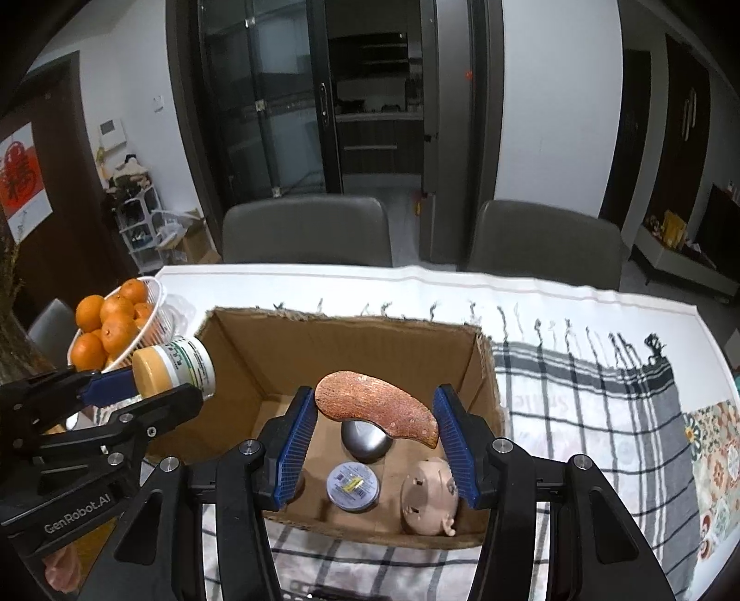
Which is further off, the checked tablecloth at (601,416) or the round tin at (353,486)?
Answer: checked tablecloth
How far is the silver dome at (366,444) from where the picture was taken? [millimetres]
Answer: 259
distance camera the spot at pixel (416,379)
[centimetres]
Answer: 25.1
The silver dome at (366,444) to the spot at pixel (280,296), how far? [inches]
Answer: 12.1
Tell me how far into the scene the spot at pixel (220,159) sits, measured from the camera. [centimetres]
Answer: 125.0
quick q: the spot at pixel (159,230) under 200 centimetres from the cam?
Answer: yes
